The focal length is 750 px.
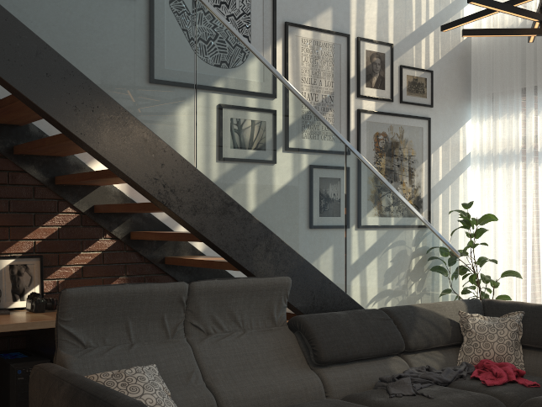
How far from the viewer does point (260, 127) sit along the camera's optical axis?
13.8 ft

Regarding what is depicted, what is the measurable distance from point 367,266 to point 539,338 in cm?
111

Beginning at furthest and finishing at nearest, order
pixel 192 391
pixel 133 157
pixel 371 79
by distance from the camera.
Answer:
1. pixel 371 79
2. pixel 133 157
3. pixel 192 391

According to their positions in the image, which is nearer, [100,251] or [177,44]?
[177,44]

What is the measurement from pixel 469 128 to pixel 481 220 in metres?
1.03

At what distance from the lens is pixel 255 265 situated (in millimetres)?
4122

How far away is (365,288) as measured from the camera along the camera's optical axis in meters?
4.65

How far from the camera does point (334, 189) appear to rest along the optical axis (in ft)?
14.8

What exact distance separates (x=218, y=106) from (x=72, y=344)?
147 cm

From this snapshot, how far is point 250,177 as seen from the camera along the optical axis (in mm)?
4168

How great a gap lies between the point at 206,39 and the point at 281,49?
1.80 metres

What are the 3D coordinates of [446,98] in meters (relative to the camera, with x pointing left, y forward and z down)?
(-1.62, 6.82, -0.96)

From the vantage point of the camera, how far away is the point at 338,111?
604 centimetres

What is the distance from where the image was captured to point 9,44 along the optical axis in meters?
3.39

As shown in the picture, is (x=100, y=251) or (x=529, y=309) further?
(x=100, y=251)

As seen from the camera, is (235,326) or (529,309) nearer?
(235,326)

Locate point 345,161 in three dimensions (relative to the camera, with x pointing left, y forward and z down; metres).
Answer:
(-0.46, 4.59, -0.26)

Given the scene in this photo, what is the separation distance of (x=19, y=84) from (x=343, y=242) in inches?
82.3

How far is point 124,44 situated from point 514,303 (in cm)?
287

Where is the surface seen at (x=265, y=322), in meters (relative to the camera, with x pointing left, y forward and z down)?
(0.03, 4.02, 0.64)

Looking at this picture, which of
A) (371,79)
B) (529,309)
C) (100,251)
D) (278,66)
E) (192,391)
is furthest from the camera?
(371,79)

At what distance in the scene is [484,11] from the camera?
308 cm

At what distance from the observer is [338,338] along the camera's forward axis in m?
4.02
